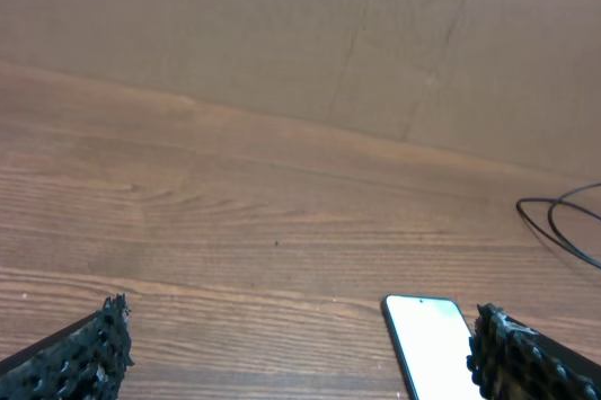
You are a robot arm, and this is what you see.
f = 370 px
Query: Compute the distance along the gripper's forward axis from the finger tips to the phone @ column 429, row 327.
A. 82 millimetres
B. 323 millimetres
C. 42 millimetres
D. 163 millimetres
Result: D. 163 millimetres
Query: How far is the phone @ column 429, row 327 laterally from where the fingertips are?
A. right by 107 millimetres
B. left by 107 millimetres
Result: A. right by 107 millimetres
